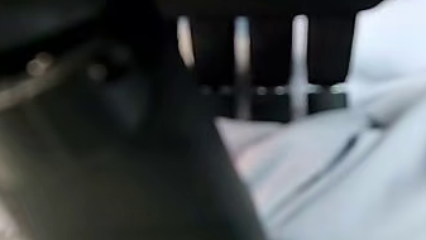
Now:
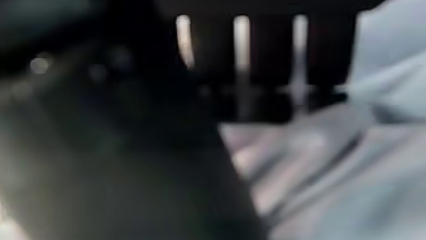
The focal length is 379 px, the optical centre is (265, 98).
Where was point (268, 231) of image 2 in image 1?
moved
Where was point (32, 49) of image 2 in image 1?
on the gripper
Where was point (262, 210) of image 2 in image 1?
moved
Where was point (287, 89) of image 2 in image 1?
moved
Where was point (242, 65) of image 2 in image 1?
moved
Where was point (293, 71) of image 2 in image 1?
moved
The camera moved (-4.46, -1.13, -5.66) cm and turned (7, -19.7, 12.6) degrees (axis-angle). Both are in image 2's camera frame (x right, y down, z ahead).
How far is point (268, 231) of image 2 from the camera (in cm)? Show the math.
In image 1: it moved, so can't triangulate
Depth by eye ≈ 8.4 cm
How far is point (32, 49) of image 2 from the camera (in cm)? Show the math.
In image 1: it moves with the camera, so can't triangulate
Depth by eye ≈ 5.8 cm
